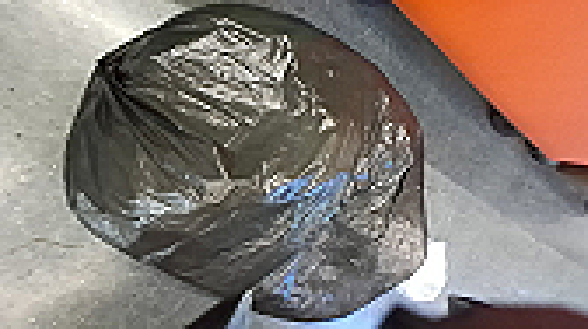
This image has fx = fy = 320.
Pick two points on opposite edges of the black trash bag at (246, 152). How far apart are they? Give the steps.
Actual span ≈ 31.2 cm
Endpoints: (92, 84), (422, 230)
Span in pixels = √((422 - 92)² + (230 - 84)²) = 361 px
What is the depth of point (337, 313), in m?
0.343
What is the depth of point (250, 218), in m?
0.242
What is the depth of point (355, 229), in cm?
29.5
